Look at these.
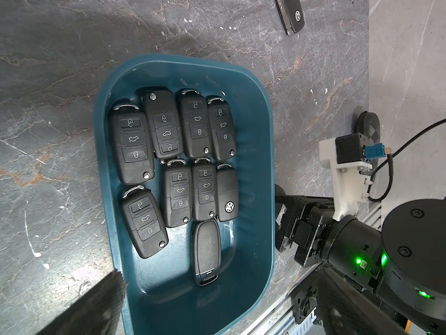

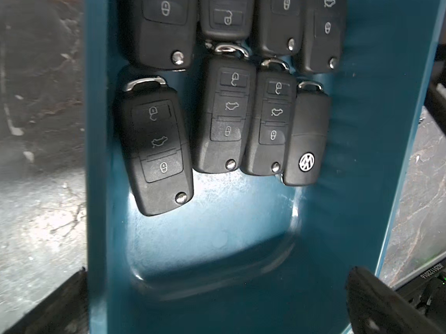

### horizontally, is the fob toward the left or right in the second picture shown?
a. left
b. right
a.

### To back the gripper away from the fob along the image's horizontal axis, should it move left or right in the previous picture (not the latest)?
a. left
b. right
b.

